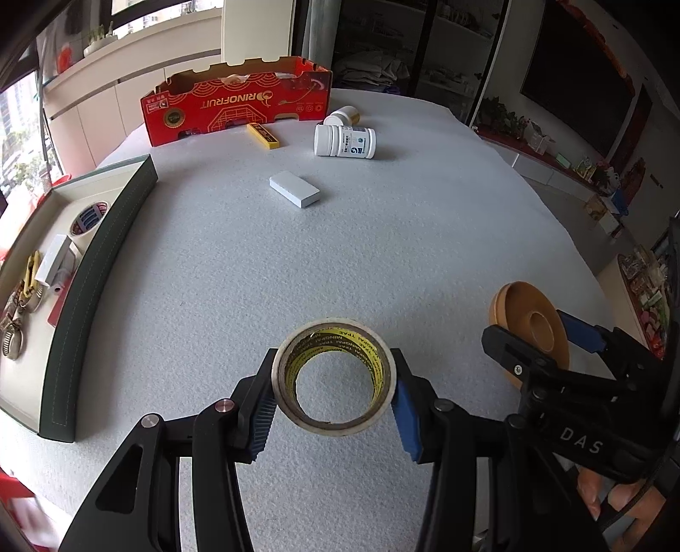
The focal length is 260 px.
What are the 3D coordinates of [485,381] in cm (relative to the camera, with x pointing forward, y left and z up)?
(15.0, -10.4, -6.3)

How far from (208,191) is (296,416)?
23.1 cm

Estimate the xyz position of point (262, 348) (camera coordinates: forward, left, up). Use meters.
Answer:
(0.149, 0.042, -0.035)

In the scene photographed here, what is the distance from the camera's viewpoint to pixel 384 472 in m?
0.115

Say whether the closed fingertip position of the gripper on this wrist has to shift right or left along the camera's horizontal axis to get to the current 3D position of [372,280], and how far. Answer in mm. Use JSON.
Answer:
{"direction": "right", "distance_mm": 28}

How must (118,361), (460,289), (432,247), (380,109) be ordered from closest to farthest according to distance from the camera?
(118,361) → (460,289) → (432,247) → (380,109)

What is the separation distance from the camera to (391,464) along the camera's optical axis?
4.64 inches

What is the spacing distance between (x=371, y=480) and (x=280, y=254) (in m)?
0.162

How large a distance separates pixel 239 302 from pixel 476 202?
28.3 cm

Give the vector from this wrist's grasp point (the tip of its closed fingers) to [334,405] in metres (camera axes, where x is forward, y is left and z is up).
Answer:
(0.004, -0.001, -0.029)

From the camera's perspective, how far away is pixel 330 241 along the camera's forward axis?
20.3 centimetres

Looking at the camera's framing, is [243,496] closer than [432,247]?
Yes

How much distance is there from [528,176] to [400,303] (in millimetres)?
2316

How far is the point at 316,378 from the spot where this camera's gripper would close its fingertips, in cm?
2.2

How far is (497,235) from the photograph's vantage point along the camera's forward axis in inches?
9.49

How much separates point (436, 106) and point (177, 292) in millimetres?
705

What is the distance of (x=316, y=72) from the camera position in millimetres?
282

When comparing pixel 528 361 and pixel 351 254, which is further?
pixel 351 254

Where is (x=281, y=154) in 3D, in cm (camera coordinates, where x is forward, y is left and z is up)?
(27.6, 6.2, 16.1)

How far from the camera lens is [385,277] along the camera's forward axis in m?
0.189

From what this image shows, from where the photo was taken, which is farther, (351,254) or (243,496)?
(351,254)

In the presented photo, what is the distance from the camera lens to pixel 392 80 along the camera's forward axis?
33.29 inches

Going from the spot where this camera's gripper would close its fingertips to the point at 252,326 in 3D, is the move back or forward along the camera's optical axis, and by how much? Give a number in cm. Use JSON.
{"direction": "forward", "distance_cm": 2.5}

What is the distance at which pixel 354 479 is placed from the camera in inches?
4.42

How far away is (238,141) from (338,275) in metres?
0.254

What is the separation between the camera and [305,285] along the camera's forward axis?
0.177 metres

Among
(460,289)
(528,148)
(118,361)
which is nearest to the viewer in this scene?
(118,361)
